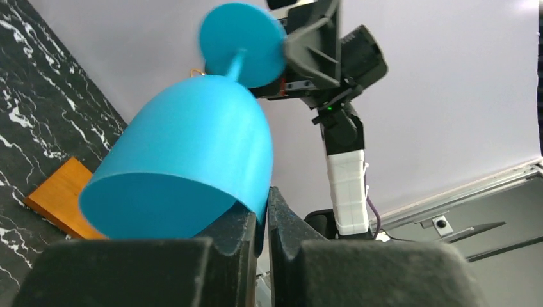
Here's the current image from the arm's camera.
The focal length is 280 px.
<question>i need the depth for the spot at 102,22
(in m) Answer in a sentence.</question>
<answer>The camera depth at the spot at 102,22 is 0.662 m.</answer>
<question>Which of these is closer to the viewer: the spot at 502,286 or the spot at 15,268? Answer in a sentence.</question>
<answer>Of the spot at 502,286 and the spot at 15,268, nearest the camera position is the spot at 15,268.</answer>
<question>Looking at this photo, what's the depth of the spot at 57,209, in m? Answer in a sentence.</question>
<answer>The spot at 57,209 lies at roughly 0.470 m from the camera.</answer>
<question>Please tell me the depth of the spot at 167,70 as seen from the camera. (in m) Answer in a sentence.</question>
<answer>The spot at 167,70 appears at a camera distance of 0.700 m.</answer>
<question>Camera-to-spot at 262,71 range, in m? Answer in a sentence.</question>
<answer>Measured from the camera, the spot at 262,71 is 0.238 m away.</answer>
